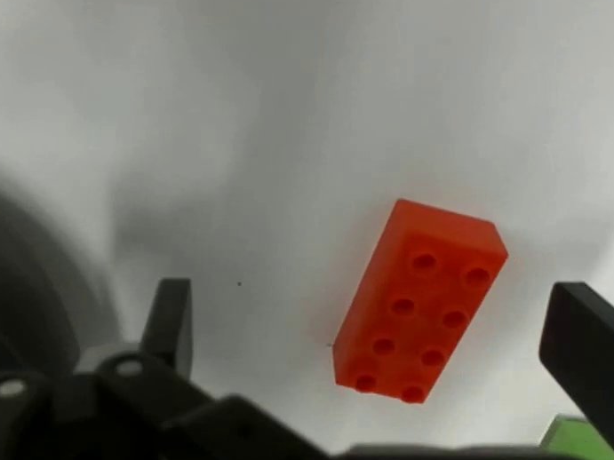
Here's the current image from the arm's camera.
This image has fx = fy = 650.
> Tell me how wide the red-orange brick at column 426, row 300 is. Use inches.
It measures about 1.4 in.
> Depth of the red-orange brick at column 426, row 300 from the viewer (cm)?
It's roughly 19.4 cm from the lens.
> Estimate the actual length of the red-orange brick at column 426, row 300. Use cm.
About 6.4 cm, I think.
